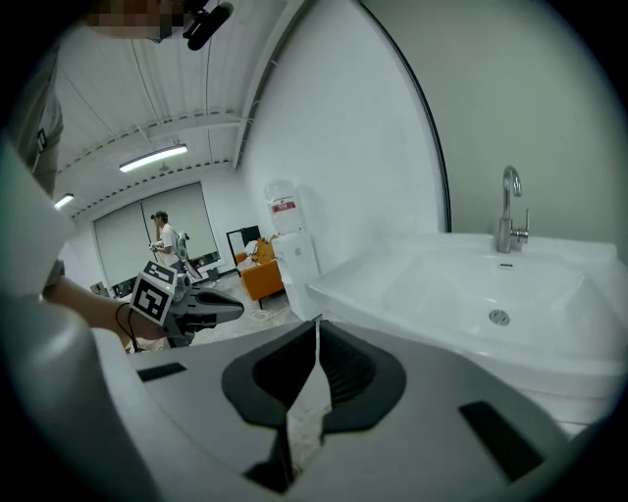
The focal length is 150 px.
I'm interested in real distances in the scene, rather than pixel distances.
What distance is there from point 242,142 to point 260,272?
2.724m

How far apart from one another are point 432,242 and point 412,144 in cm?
40.6

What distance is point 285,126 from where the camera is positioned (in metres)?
1.168

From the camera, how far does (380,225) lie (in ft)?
2.396

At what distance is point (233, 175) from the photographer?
342.8cm

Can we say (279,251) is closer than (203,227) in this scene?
Yes

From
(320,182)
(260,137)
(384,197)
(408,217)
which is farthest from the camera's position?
(260,137)

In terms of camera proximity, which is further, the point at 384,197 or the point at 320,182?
the point at 320,182

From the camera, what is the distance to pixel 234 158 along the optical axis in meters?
2.990

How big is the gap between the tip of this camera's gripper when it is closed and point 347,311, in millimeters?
213

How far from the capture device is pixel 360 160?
0.693m

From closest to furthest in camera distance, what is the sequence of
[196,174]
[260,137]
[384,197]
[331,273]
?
[331,273] → [384,197] → [260,137] → [196,174]

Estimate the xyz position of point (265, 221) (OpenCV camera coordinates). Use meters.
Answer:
(-0.935, -0.528, 2.637)

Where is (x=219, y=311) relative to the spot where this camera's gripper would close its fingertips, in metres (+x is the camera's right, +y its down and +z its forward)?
(-0.160, 0.054, 0.112)

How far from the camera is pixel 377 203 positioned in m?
0.705

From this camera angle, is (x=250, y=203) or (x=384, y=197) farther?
(x=250, y=203)

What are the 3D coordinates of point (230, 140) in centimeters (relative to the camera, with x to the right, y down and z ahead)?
(-178.8, -227.1, 242.3)

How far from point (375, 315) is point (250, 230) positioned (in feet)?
11.635

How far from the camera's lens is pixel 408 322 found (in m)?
0.202

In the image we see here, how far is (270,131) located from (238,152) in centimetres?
188.3

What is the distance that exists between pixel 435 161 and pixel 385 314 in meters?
0.646

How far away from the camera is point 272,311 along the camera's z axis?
1.652 metres

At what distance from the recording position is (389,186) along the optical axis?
2.038 feet

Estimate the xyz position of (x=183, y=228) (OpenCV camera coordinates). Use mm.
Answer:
(-3465, -543, 3123)

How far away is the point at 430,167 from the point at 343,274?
525 mm

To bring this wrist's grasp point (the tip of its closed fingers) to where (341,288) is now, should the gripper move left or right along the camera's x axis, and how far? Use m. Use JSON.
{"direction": "right", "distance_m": 0.073}

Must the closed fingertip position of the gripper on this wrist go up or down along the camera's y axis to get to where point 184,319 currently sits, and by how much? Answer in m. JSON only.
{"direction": "down", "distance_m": 0.063}
